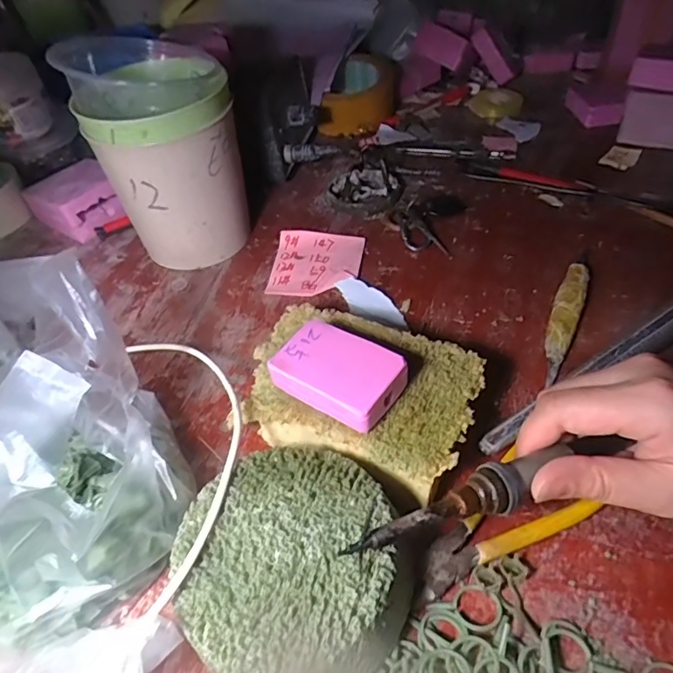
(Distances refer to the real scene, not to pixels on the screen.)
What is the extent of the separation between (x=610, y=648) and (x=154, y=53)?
472 millimetres

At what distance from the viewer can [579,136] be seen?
1.838 ft

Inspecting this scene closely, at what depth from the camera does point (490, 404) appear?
326 millimetres

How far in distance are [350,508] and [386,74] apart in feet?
1.73

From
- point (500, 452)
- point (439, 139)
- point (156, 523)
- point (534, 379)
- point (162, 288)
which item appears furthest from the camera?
point (439, 139)

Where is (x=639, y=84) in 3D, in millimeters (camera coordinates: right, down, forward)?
(287, -239, 486)

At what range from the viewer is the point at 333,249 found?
0.45m

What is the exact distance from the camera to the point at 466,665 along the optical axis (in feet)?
0.72

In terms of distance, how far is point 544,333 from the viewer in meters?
0.36

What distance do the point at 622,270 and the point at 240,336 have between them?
0.30 meters

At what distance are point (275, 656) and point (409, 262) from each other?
30.7cm

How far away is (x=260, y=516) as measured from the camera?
23.7cm

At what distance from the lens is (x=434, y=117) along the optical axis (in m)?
0.59

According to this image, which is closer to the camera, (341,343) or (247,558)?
(247,558)

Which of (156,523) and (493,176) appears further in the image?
(493,176)

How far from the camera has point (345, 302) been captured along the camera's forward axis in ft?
1.32

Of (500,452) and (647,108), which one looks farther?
(647,108)

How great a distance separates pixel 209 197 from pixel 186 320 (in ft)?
0.32

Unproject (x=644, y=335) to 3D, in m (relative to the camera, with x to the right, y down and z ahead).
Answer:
(0.200, -0.001, 0.332)

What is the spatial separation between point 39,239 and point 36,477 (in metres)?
0.36

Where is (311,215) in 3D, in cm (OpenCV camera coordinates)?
(-2.4, -11.5, 48.8)

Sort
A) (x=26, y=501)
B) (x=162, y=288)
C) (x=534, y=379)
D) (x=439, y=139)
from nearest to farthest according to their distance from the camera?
(x=26, y=501), (x=534, y=379), (x=162, y=288), (x=439, y=139)

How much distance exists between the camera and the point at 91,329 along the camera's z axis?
25.5cm
